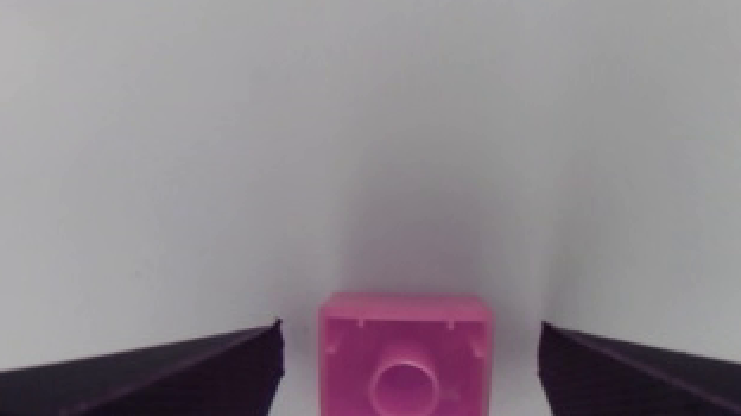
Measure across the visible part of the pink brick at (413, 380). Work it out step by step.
Actual size ≈ 3.2 cm
Opposite edges: (321, 380), (488, 380)
Size in pixels = 488 - 321 = 167 px
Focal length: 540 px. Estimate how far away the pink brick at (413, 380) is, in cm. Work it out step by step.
Depth = focal length * actual size / size in pixels = 540 * 3.2 / 167 = 10.3 cm
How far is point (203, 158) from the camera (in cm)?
11.7
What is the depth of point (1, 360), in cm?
11.6
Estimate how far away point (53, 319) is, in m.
0.116
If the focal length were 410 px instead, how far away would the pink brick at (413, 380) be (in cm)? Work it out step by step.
Depth = focal length * actual size / size in pixels = 410 * 3.2 / 167 = 7.9 cm
